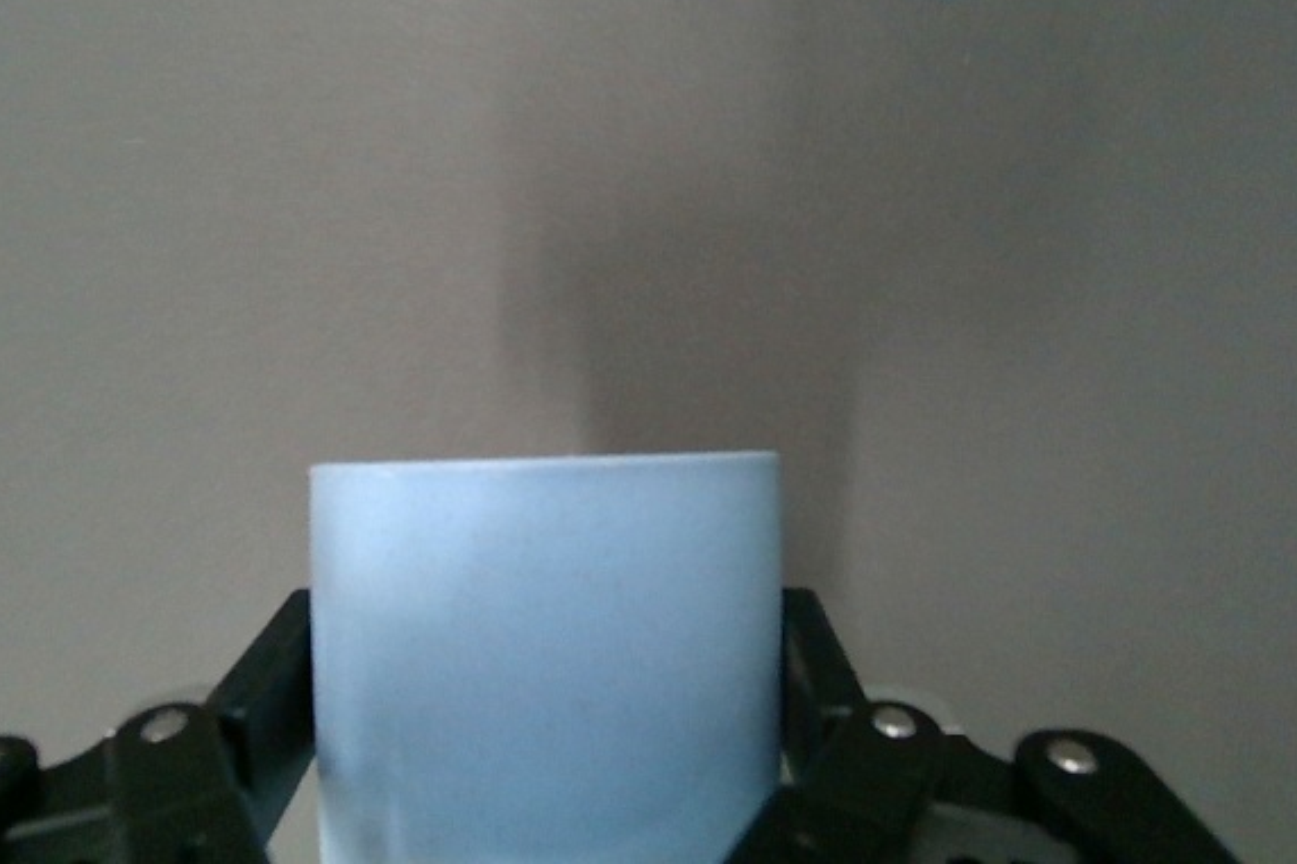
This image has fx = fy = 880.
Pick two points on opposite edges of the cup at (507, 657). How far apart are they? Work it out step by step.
Actual size ≈ 6.9 cm
Endpoints: (314, 657), (778, 657)
Size in pixels = 778 - 314 = 464 px
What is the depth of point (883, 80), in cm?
25.0
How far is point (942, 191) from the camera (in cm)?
25.0
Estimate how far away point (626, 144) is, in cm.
25.2
